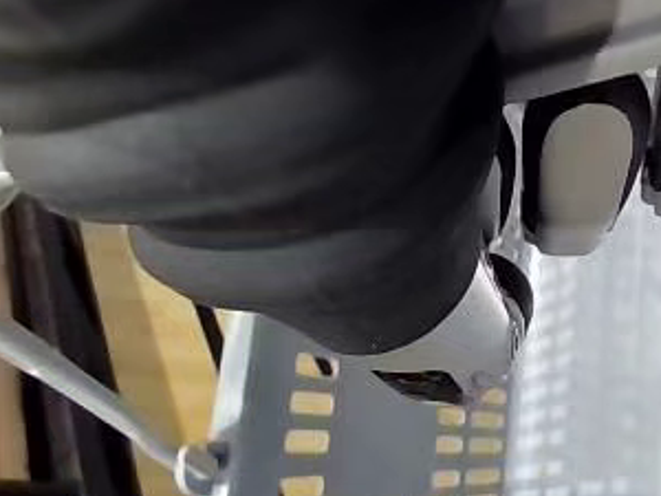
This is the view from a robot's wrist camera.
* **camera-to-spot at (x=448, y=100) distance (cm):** 6.4
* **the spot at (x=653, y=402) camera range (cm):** 29.6
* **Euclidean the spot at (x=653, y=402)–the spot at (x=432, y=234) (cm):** 27.7
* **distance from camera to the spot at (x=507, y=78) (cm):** 7.5
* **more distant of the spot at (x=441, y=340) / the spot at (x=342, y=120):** spot at (x=441, y=340)
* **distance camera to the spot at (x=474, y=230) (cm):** 7.7
